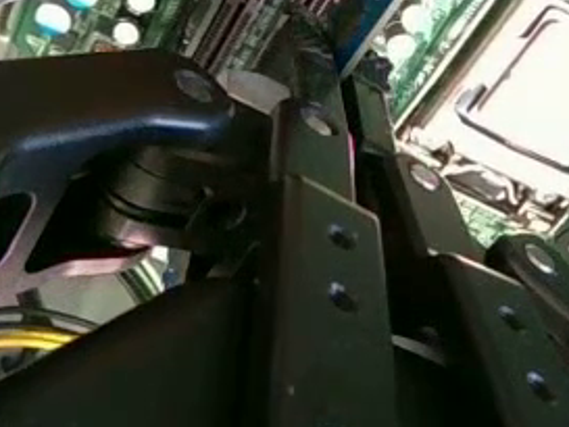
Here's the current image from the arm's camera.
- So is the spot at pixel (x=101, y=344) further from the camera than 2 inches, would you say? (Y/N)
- Y
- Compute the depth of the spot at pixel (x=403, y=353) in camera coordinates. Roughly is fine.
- Around 4 inches.
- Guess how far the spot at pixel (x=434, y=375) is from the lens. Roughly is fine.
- 4 inches or so.
